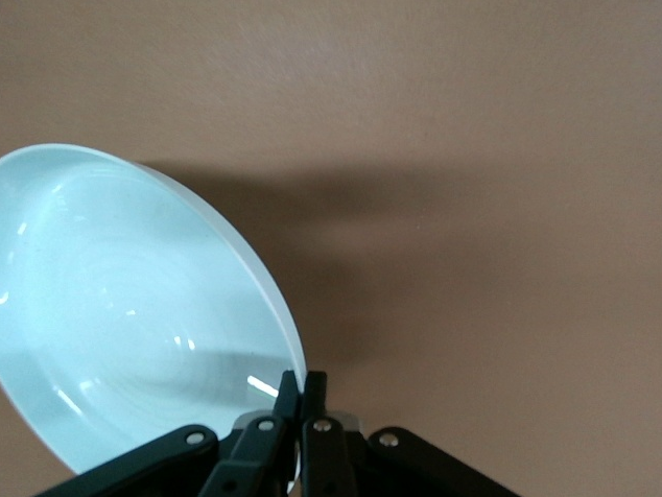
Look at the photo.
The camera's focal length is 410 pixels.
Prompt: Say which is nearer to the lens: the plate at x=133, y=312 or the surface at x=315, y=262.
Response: the plate at x=133, y=312

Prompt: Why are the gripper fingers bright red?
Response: They aren't, they're black.

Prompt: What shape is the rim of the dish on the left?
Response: The rim is round.

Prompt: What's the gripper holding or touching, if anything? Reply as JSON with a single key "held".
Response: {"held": "rim of a shiny pale dish"}

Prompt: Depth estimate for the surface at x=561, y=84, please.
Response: 20.6 centimetres

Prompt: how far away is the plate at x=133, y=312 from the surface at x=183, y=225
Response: 5.8 centimetres

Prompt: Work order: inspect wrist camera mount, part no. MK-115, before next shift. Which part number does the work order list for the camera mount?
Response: MK-115

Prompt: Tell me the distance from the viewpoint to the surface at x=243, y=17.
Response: 19.3 centimetres

